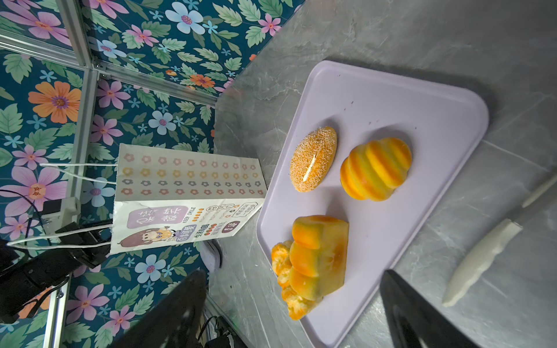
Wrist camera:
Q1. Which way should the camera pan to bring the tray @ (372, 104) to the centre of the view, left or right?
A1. right

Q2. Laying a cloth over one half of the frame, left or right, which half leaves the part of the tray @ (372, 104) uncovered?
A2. left

